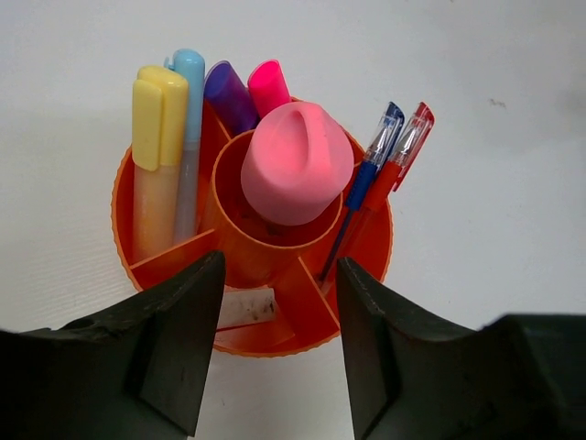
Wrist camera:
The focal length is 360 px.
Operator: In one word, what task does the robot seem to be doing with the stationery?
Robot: Organizing
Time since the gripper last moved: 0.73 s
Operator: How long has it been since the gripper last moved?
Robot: 0.73 seconds
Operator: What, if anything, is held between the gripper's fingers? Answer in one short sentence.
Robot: The gripper does not appear to be holding anything.
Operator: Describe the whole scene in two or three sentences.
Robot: A round orange organizer with several compartments sits on a pale surface, seen from above. It holds pens and markers in yellow, blue, purple, pink and red, with a thick pink item in the central cup and a small whitish block in a front compartment. Two dark gripper fingers reach in from the bottom of the view.
Operator: Is it the beige block near (245, 307) or the fat pink highlighter near (298, 165) that's closer to the camera?
Robot: The fat pink highlighter is in front.
Operator: Please estimate how far the beige block near (245, 307) lies from the red pen near (403, 151).
Robot: Just about 0.132 m.
Operator: What's the 3D distance the blue pen near (371, 169) to pixel (190, 319)?
Robot: Straight line: 0.143 m.
